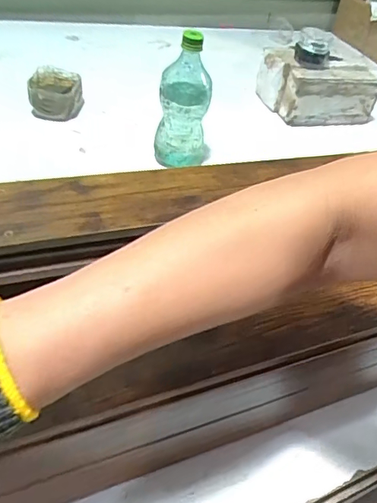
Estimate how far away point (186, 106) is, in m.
0.68
